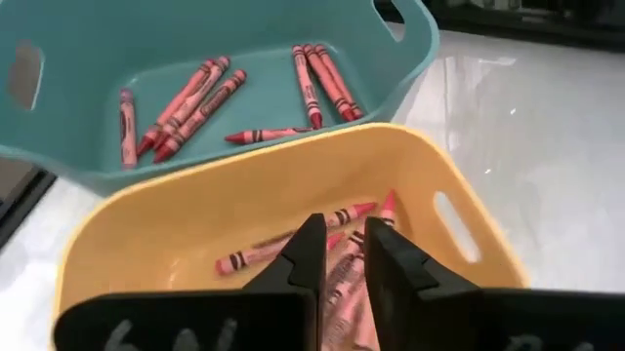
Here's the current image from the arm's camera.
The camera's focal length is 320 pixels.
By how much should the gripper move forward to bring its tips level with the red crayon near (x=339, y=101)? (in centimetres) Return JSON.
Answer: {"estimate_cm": 12.4}
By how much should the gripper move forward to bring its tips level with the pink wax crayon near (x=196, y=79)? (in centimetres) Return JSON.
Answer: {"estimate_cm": 13.8}
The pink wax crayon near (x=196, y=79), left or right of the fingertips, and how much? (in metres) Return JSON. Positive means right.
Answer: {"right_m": -0.095}
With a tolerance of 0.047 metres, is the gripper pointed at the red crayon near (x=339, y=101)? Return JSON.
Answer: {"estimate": true}
